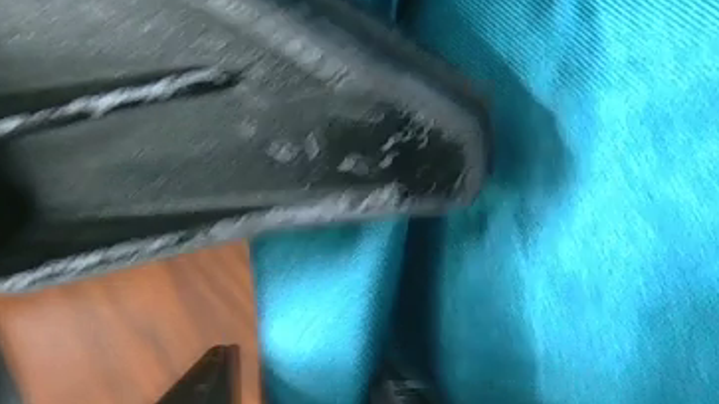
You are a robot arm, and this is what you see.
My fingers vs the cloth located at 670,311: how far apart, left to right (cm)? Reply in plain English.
Taken left-right from the claw, the cloth located at 670,311 is located 5 cm to the right.
